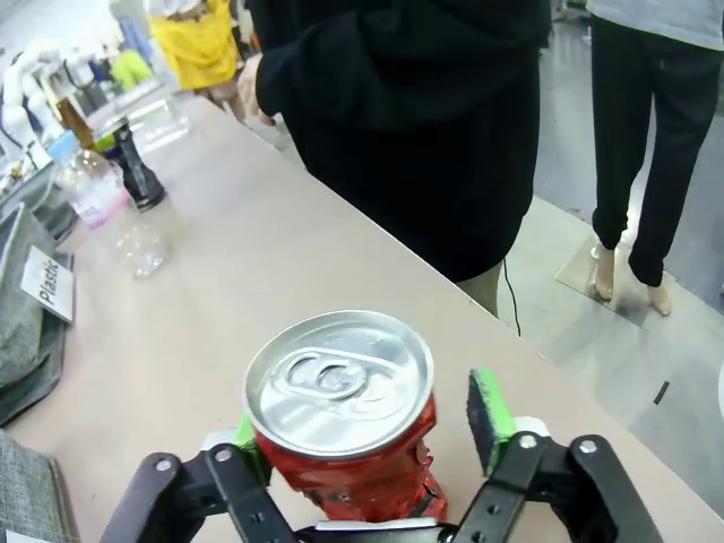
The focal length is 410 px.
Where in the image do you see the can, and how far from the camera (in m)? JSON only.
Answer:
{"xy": [338, 378], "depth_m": 0.123}

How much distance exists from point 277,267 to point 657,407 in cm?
113.0

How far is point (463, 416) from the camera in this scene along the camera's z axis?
8.71 inches

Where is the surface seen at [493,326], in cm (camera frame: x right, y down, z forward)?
(8.5, 3.0, 25.8)

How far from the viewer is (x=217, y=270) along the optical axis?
373 mm

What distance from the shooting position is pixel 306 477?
4.48 inches

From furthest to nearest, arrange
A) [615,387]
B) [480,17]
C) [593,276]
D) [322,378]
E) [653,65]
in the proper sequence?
[593,276] → [615,387] → [653,65] → [480,17] → [322,378]

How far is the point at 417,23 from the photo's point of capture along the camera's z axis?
0.977 ft

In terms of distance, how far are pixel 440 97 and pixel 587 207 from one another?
136.2 cm

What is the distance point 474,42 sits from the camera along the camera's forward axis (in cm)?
30.0

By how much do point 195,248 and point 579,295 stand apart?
123.5 centimetres

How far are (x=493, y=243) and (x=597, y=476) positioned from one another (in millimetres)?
442

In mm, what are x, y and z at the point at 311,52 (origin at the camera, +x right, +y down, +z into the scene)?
(-49, -217, 348)

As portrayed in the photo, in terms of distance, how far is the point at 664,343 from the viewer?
1.033m

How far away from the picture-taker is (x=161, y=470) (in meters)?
0.095

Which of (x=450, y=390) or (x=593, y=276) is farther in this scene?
(x=593, y=276)

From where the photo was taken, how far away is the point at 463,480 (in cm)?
19.6
